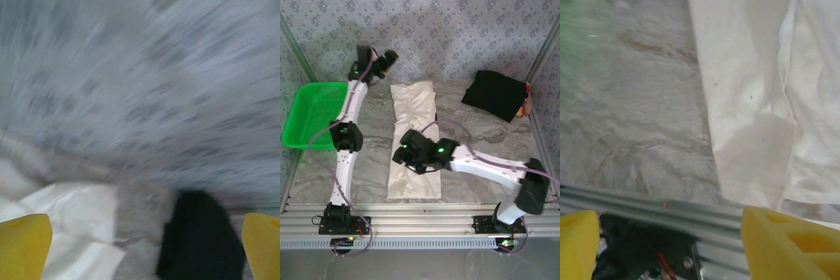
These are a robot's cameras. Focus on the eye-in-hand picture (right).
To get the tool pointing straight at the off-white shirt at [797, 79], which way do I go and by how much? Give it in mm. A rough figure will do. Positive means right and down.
(+108, -16)
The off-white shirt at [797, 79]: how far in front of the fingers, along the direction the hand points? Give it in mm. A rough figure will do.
137
